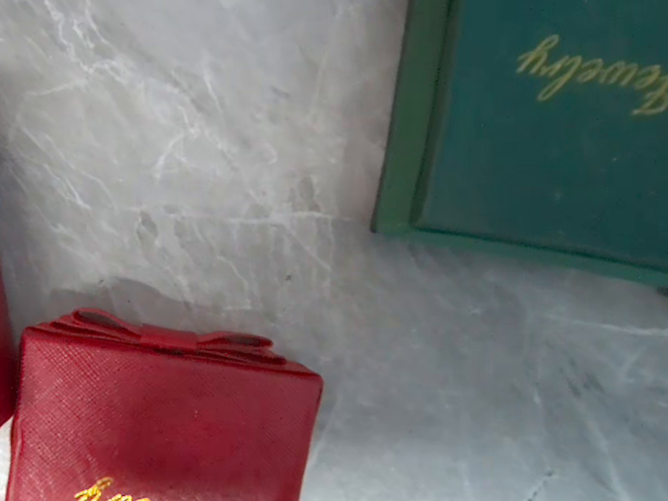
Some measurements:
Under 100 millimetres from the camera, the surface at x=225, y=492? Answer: No.
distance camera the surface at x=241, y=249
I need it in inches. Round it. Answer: Its depth is about 6 inches.
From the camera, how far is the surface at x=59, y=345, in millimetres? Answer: Looks like 118 millimetres.
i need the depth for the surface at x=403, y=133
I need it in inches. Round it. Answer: The surface at x=403, y=133 sits about 6 inches away.
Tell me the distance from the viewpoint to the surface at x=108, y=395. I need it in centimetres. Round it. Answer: Estimated at 12 centimetres.
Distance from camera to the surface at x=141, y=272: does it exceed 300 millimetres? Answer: No.
